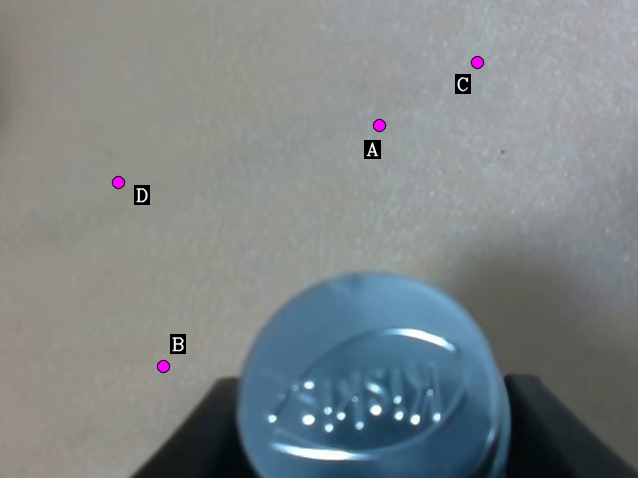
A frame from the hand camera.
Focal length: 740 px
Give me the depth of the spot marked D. approx. 8.4 in
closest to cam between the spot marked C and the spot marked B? the spot marked B
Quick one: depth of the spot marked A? approx. 8.2 in
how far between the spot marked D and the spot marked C approx. 4.2 in
